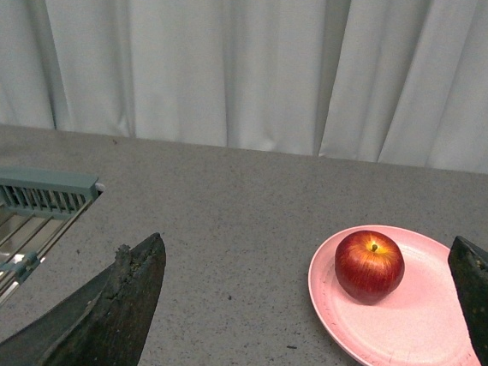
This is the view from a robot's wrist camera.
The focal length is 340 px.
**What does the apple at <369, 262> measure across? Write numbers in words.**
Eight centimetres.

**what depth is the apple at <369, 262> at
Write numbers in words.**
Thirty-eight centimetres.

